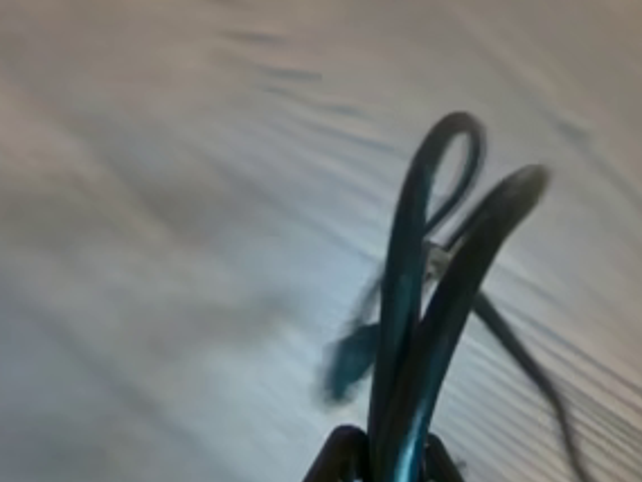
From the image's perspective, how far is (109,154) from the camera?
0.395 m

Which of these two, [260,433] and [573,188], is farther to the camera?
[573,188]

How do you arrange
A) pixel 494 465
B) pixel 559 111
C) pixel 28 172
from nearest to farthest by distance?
pixel 28 172 → pixel 494 465 → pixel 559 111

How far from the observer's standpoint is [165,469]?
38.7 cm

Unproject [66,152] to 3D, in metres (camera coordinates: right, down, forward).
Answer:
(-0.130, -0.046, 0.392)

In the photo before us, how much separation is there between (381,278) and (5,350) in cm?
19.5

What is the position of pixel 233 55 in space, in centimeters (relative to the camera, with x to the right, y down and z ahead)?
(-4.8, -10.4, 41.2)

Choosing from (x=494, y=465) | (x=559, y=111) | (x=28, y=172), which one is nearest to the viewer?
(x=28, y=172)

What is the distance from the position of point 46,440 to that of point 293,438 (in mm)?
122

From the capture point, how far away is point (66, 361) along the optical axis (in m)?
0.383

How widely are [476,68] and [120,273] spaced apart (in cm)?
23.8

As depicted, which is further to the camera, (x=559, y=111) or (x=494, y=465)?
(x=559, y=111)

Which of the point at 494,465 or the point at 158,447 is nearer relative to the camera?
the point at 158,447

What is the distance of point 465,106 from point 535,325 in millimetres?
138

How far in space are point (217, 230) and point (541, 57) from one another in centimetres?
22.9

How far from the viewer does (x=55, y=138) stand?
391mm

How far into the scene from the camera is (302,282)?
0.408 metres

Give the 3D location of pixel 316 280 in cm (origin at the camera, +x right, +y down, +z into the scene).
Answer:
(-0.1, 2.1, 41.0)

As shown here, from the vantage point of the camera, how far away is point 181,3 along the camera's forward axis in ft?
1.344

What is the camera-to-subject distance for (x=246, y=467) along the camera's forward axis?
15.52 inches

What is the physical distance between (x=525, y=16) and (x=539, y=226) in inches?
5.29

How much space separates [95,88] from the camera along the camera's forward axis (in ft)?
1.302

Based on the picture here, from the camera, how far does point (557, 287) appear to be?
43.7 cm
